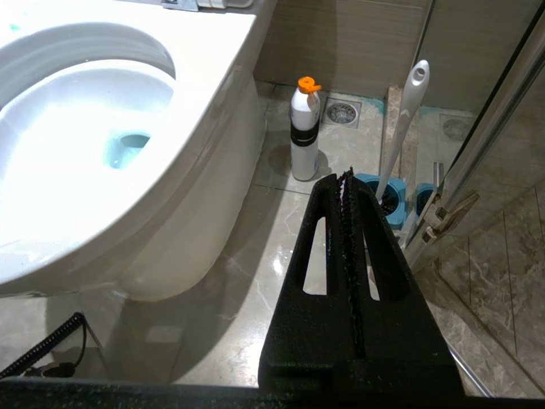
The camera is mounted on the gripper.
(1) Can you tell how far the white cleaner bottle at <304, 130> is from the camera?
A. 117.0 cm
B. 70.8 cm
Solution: B
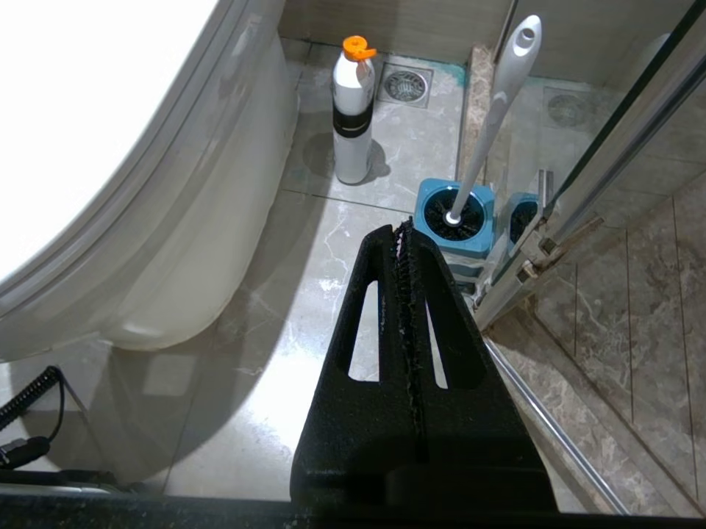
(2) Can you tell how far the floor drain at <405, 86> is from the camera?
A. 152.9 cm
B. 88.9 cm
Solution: B
